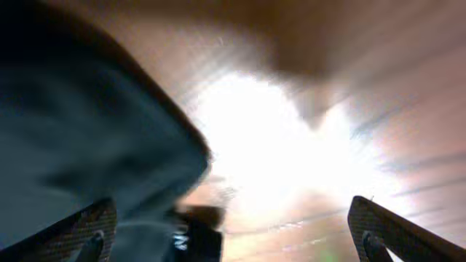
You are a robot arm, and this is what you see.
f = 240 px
Q1. Give the along-axis distance from the fingertip plane to the fabric at column 96, row 144.
A1. Around 3.4 cm to go.

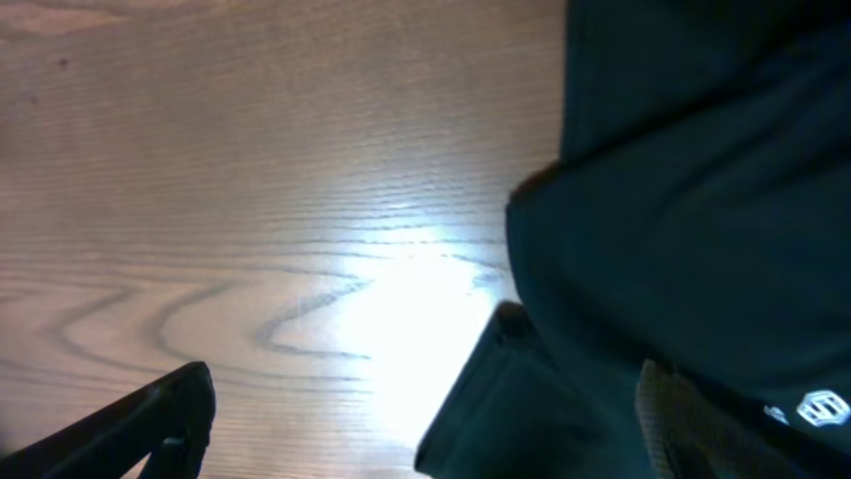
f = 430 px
Q2. Give the along-axis distance from the fingertip plane to the small white logo at column 822, row 407.
A2. Around 11.5 cm to go.

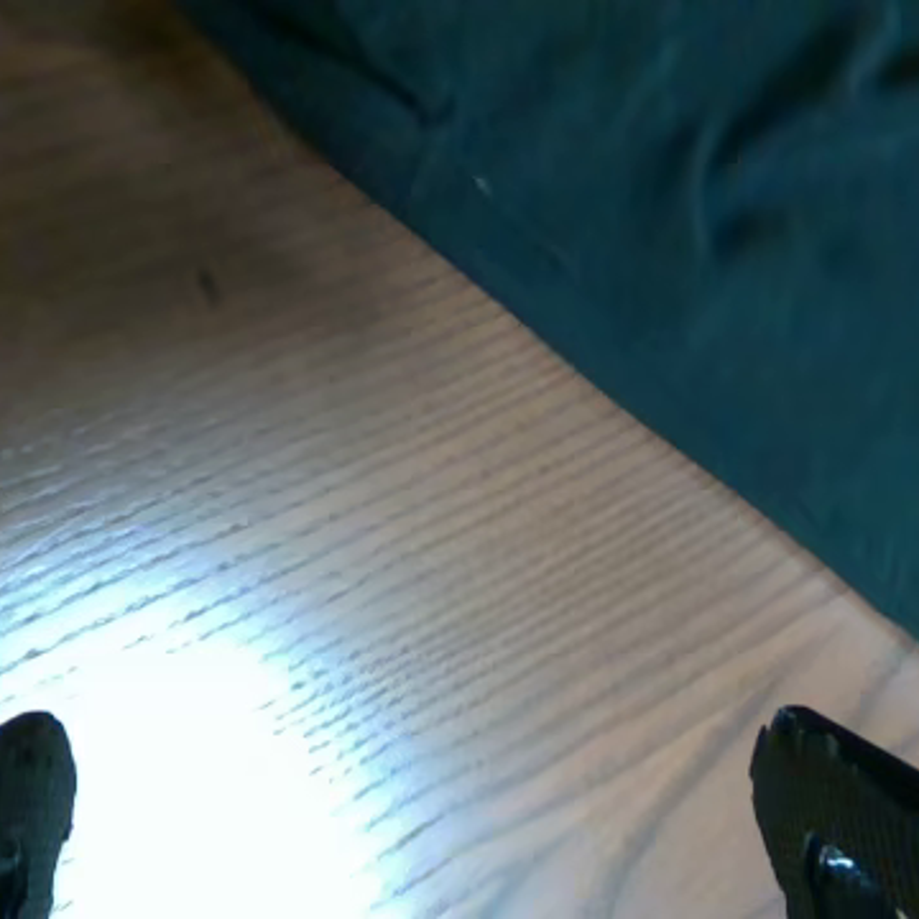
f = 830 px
Q3. Give the along-axis distance from the fingertip plane to the black fabric at column 846, row 215.
A3. Around 14.2 cm to go.

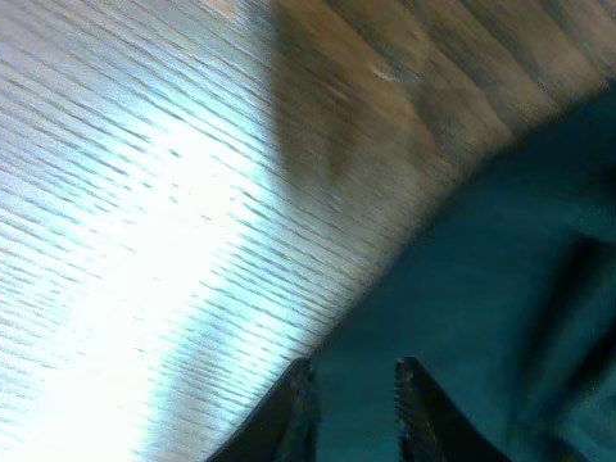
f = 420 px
Q4. Give the along-axis distance from the fingertip plane to the fabric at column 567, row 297.
A4. Around 5.8 cm to go.

